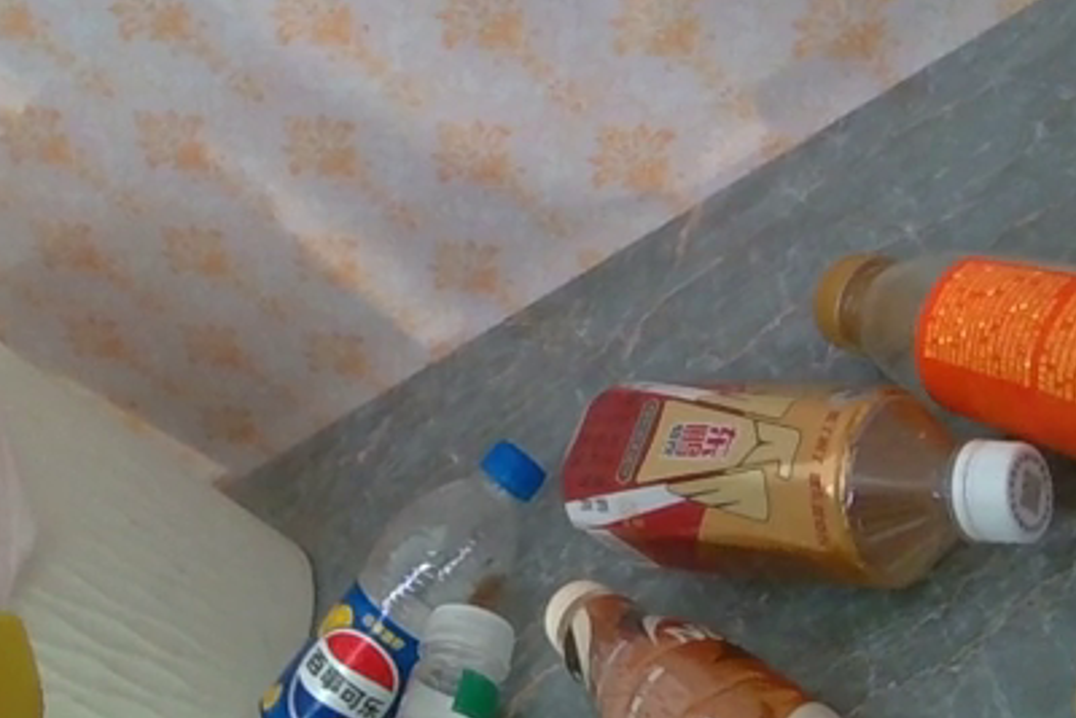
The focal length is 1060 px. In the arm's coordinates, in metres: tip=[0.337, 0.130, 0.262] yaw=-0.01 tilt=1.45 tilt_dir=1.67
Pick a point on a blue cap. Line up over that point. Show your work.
Blue cap: pixel (504, 461)
Spot straight below the gripper: below the image
Error right in the image ~ -0.213 m
Error up in the image ~ 0.299 m
Image right, in the arm's axes = (cos(yaw), sin(yaw)) = (cos(-0.01), sin(-0.01)) = (1.000, -0.010)
Image up, in the arm's axes = (-sin(yaw), cos(yaw)) = (0.010, 1.000)
Move = error right * image right + error up * image up = -0.213 * (1.000, -0.010) + 0.299 * (0.010, 1.000) = (-0.210, 0.301) m
New position = tip + move = (0.337, 0.130) + (-0.210, 0.301) = (0.127, 0.431) m
Distance to move = sqrt((-0.210)**2 + 0.301**2) = 0.367 m
Lined up to begin with (within 0.02 m)? 0.367 >= 0.02, so no
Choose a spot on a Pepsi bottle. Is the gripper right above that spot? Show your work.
Pepsi bottle: pixel (445, 552)
Spot straight below the gripper: below the image
Error right in the image ~ -0.250 m
Error up in the image ~ 0.266 m
Image right, in the arm's axes = (cos(yaw), sin(yaw)) = (cos(-0.01), sin(-0.01)) = (1.000, -0.010)
Image up, in the arm's axes = (-sin(yaw), cos(yaw)) = (0.010, 1.000)
Move = error right * image right + error up * image up = -0.250 * (1.000, -0.010) + 0.266 * (0.010, 1.000) = (-0.247, 0.269) m
New position = tip + move = (0.337, 0.130) + (-0.247, 0.269) = (0.090, 0.399) m
Distance to move = sqrt((-0.247)**2 + 0.269**2) = 0.365 m
Lined up (within 0.02 m)? 0.365 >= 0.02, so no
